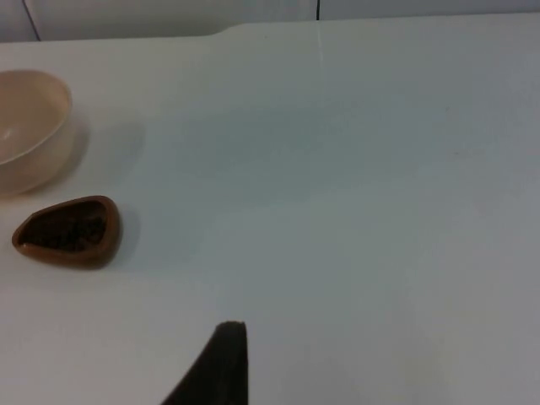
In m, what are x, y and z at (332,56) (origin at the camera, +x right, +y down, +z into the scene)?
(0.084, -0.212, 0.679)

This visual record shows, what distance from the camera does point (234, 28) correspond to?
0.73 m

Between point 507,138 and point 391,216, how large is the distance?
17.8 centimetres

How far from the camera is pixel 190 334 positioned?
42.7 centimetres

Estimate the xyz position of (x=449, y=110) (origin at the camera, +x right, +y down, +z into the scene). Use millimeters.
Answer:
(209, -123, 600)

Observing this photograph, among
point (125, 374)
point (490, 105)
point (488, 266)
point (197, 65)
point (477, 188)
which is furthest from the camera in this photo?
point (197, 65)

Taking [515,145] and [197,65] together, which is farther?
[197,65]

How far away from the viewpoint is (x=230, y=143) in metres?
0.58

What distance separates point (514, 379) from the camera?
39.1 centimetres

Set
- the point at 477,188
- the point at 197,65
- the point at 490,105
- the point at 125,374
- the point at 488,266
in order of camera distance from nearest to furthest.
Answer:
the point at 125,374
the point at 488,266
the point at 477,188
the point at 490,105
the point at 197,65

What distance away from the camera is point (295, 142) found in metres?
0.57

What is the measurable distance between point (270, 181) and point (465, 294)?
217 millimetres

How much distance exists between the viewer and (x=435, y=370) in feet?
1.31

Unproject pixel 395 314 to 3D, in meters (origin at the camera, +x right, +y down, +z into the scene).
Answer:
(0.105, 0.081, 0.431)

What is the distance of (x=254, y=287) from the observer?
0.45 meters

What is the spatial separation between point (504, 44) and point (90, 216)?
567 millimetres

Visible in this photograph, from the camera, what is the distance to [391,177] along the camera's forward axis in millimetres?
533

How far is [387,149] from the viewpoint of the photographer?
0.56 metres

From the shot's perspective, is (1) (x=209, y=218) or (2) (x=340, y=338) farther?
(1) (x=209, y=218)

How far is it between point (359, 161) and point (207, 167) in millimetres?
163

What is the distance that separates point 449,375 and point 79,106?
50.0 cm

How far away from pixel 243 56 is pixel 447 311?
428 millimetres
